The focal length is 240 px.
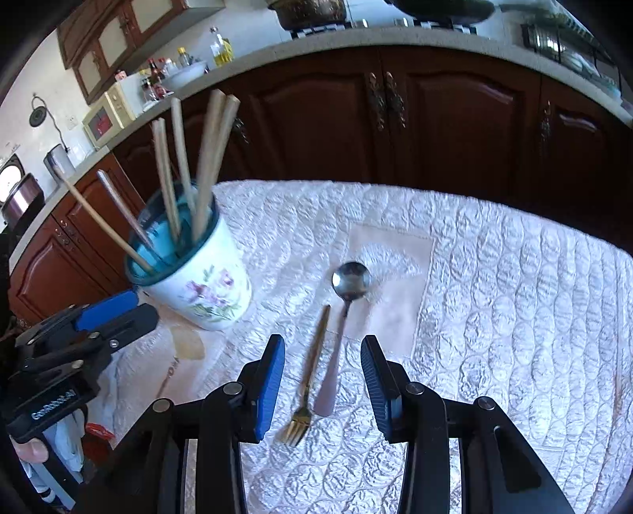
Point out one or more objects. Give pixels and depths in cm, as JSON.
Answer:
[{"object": "quilted cloth", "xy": [513, 316], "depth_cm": 18.9}, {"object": "gold fork", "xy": [306, 378], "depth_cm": 21.1}, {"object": "spoon", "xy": [344, 316], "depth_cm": 24.0}]

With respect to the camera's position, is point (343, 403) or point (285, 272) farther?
point (285, 272)

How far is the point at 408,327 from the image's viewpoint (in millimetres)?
217

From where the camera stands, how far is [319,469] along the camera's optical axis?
0.157 meters

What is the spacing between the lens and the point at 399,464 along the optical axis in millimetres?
146

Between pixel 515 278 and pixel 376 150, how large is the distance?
499 mm

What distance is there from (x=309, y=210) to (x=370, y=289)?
4.97 inches

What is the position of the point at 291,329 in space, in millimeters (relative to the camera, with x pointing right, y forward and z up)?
(-28, 244, -50)

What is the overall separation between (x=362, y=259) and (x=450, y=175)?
1.583 ft

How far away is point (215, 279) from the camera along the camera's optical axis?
0.212m

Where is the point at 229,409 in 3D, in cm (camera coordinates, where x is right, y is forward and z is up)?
(-2.8, 6.6, -4.1)

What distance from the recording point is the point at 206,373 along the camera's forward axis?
0.230 m

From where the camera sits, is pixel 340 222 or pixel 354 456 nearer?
pixel 354 456

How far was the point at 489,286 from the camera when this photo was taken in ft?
0.688

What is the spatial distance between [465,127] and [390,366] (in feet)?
1.992

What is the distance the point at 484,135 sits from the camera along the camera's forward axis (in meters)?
0.410

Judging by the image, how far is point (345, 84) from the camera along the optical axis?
429 mm

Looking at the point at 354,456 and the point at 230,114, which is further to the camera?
the point at 354,456
